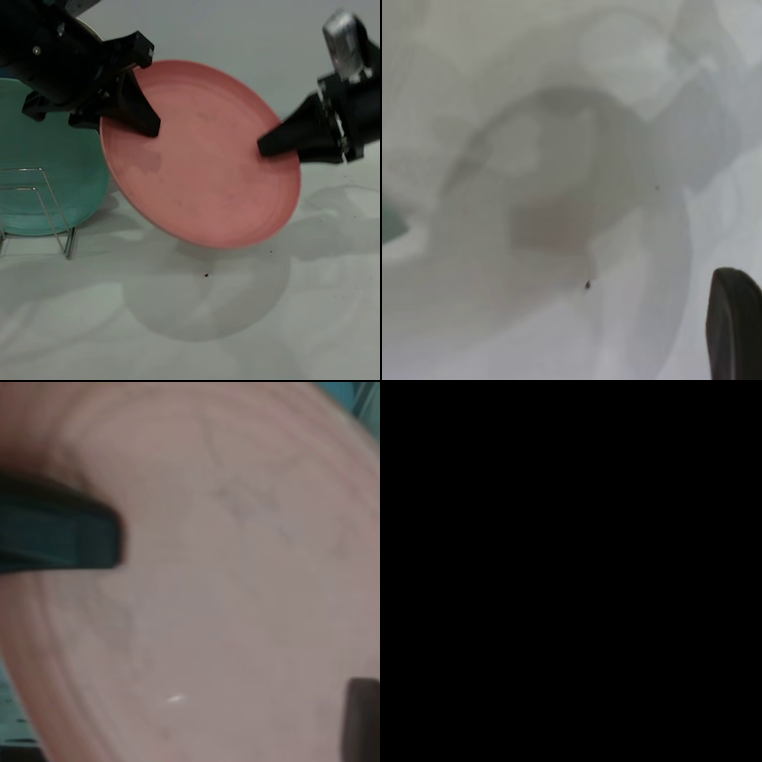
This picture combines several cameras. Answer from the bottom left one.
<question>Say the depth of the spot at [15, 757]. (in centimeters)</question>
<answer>58.1 cm</answer>
<question>Guess how far the spot at [364, 383] is from the lens. (in centimeters)</question>
<answer>31.4 cm</answer>
<question>distance camera the spot at [341, 391]
(in centimeters)</question>
<answer>30.5 cm</answer>
<question>Give me the depth of the spot at [353, 394]. (in centimeters)</question>
<answer>31.1 cm</answer>
